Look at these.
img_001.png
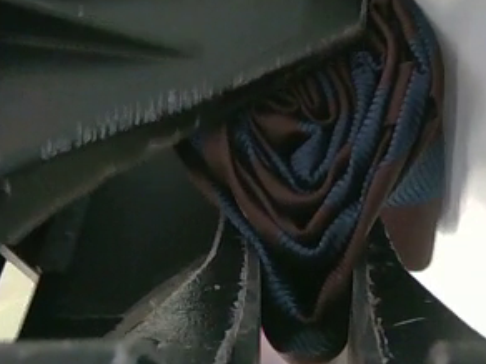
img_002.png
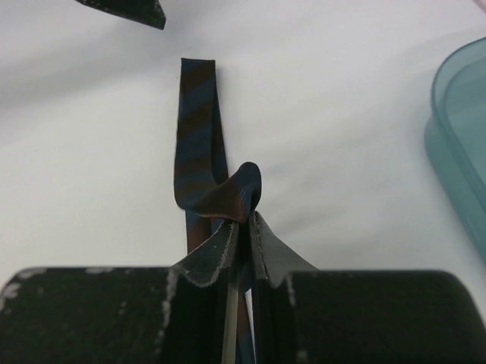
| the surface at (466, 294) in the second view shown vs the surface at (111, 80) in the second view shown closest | The surface at (466, 294) in the second view shown |
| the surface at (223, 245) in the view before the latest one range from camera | 12 cm |
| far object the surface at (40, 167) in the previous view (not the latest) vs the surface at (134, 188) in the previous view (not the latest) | The surface at (134, 188) in the previous view (not the latest) |
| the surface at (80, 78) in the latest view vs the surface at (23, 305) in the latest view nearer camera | The surface at (23, 305) in the latest view |
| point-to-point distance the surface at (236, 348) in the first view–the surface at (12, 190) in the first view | 5 cm |
